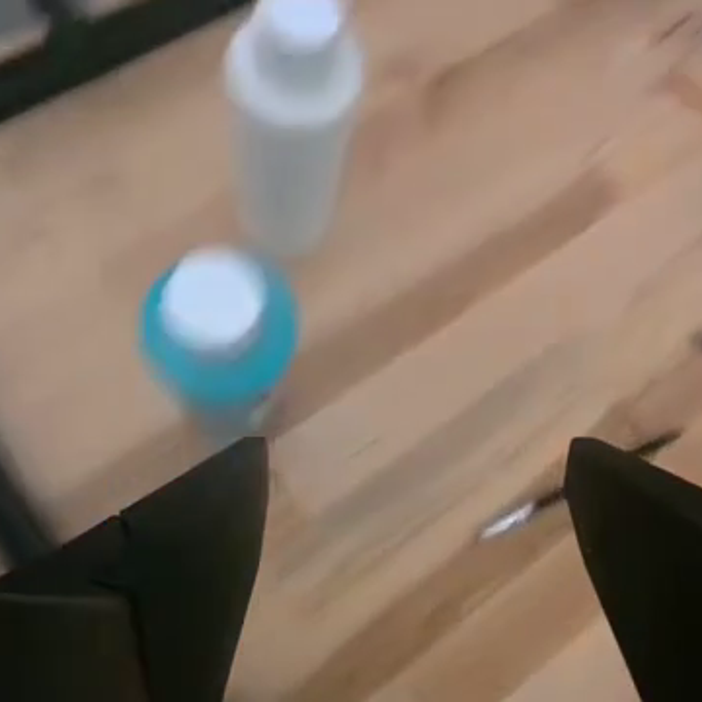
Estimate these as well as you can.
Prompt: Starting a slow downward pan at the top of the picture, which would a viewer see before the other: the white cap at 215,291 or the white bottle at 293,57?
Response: The white bottle

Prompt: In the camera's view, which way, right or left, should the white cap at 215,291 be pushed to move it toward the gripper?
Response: Right

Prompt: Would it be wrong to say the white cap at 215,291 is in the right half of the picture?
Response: Yes

